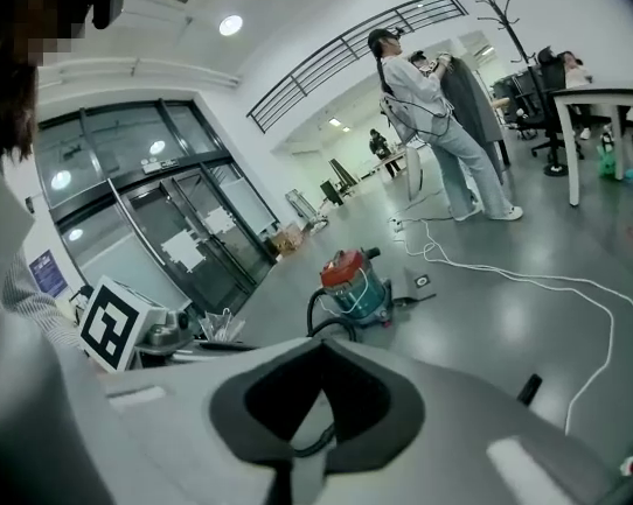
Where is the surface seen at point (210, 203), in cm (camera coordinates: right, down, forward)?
(-191.8, -87.9, 287.8)

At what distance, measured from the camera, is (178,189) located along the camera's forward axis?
94.59 inches

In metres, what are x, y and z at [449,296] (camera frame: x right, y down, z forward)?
(0.720, 0.246, 0.802)

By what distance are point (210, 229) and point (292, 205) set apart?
221.2 cm

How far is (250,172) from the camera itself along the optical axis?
373.4cm

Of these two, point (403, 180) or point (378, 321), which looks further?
point (403, 180)

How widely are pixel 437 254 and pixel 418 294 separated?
0.380m

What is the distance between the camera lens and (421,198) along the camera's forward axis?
2.033 meters

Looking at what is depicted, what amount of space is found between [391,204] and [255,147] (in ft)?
12.020

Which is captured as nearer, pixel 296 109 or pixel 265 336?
pixel 265 336

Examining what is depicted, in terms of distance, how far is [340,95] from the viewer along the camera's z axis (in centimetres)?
321.0

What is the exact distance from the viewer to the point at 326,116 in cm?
416.8

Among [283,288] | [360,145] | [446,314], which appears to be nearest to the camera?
[446,314]

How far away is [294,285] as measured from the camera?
220.8cm

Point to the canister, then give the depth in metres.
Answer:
(352,280), 0.889 metres

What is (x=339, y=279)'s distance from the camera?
0.917m

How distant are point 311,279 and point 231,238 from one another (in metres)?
1.838

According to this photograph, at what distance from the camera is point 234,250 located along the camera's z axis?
2.970 m

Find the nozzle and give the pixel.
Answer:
(529, 387)
